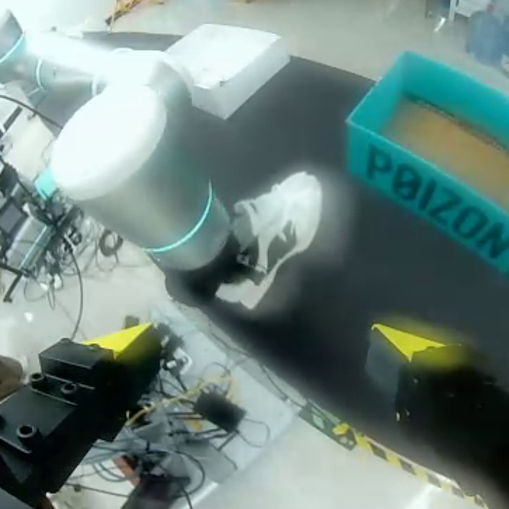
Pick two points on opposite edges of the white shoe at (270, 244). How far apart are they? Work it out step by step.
Physical size ≈ 22.6 cm
Opposite edges: (259, 301), (284, 181)
Size in pixels = √((284 - 259)² + (301 - 181)²) = 123 px
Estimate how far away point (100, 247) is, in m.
1.662
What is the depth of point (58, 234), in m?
1.751
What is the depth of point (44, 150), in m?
2.393
